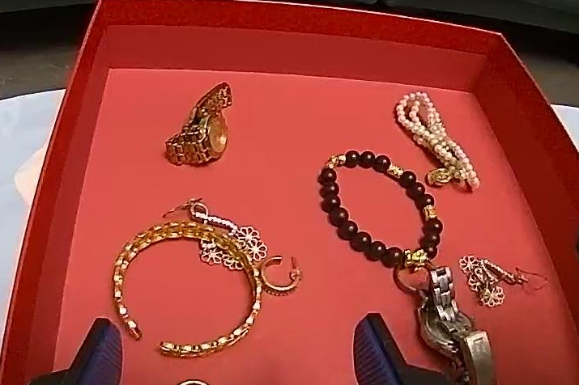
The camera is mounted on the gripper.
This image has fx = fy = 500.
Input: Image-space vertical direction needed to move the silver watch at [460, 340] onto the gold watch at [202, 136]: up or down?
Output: up
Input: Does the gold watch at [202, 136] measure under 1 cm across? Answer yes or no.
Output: no
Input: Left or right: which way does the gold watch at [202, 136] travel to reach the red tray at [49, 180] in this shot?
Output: left
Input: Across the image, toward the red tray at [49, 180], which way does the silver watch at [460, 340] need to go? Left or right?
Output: left
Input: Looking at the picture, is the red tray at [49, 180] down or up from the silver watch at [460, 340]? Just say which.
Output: up
